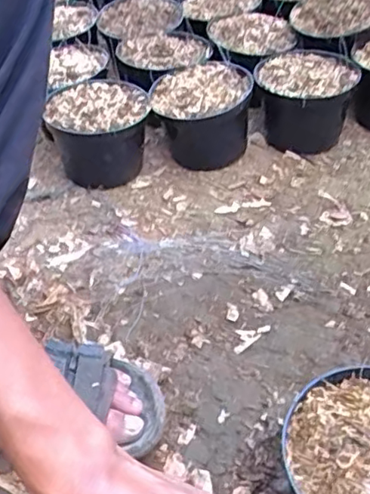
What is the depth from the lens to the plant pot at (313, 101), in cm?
86.2
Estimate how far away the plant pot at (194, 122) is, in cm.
85.5
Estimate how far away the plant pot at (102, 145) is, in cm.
83.8
